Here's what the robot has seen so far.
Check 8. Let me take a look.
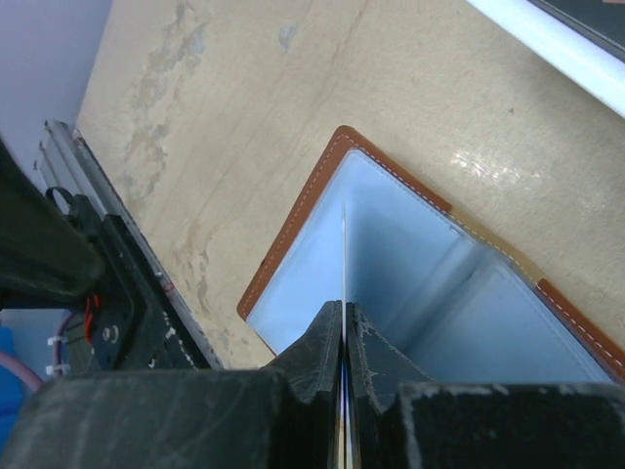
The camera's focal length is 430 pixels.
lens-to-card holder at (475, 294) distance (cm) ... 13.1
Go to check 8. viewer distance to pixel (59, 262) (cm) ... 8.8
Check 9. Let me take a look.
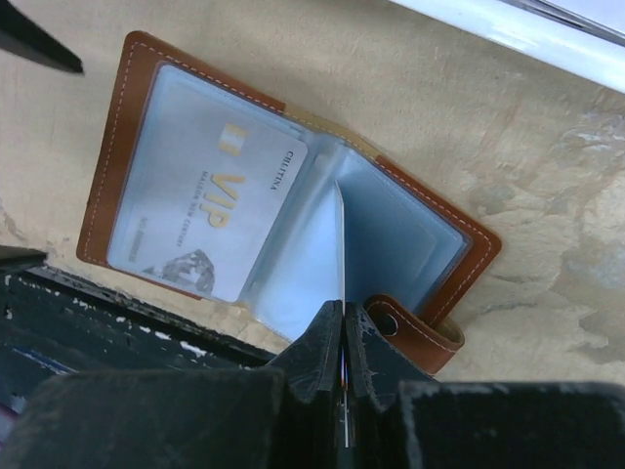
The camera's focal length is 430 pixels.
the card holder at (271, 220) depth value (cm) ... 18.0
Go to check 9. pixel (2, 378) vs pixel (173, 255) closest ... pixel (173, 255)
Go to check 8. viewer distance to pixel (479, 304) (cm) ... 13.0
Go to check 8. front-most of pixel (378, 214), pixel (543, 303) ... pixel (543, 303)
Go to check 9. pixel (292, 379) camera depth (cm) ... 7.9
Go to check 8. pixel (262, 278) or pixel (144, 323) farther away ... pixel (144, 323)
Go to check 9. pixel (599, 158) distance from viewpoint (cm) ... 13.1
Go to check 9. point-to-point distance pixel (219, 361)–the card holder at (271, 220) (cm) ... 10.4
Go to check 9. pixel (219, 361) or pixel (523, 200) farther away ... pixel (219, 361)
